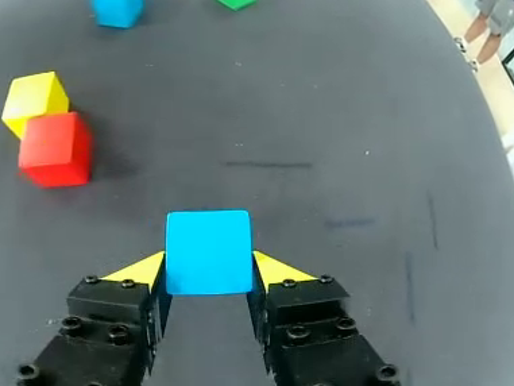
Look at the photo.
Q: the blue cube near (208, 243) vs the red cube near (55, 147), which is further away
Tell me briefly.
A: The red cube is deeper.
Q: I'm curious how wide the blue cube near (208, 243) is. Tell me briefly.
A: About 0.030m.
